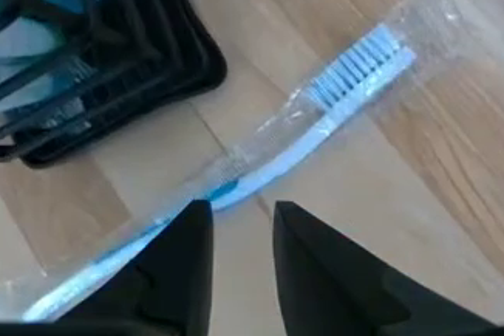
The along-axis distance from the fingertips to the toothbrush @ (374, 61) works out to 5.9 centimeters.
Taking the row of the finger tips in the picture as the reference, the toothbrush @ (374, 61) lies above it.
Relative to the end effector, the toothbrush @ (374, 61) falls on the right.
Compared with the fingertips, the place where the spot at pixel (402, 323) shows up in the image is lower.
